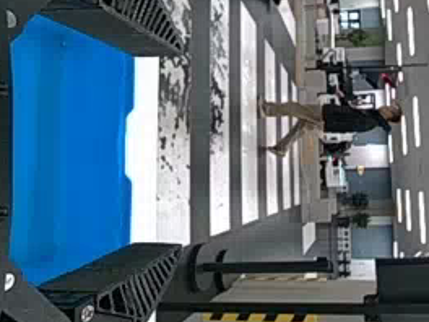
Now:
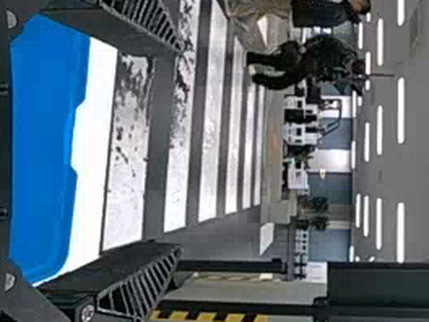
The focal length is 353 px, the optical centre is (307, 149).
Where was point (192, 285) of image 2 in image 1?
[240, 286]
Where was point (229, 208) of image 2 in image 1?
[271, 210]
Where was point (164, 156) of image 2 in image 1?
[206, 162]
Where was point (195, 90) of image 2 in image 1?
[231, 95]
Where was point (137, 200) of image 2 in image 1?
[183, 206]
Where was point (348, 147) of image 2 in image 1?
[385, 141]
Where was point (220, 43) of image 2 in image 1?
[251, 47]
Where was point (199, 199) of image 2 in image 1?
[241, 202]
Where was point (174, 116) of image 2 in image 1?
[212, 122]
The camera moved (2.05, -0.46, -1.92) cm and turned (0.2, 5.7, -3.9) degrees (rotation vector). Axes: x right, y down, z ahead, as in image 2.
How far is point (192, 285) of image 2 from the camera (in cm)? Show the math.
In image 1: (240, 286)
Lens distortion: small
Without the rotation = (240, 286) rotated by (-0.2, -5.7, 3.9) degrees = (193, 285)
Shift in x = 193 - 192 = 1 px, too small to triangulate
Estimated depth ≈ 280.5 cm
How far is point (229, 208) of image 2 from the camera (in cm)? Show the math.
In image 1: (271, 210)
Lens distortion: small
Without the rotation = (271, 210) rotated by (-0.2, -5.7, 3.9) degrees = (231, 208)
Shift in x = 231 - 229 = 2 px, too small to triangulate
Estimated depth ≈ 446.5 cm
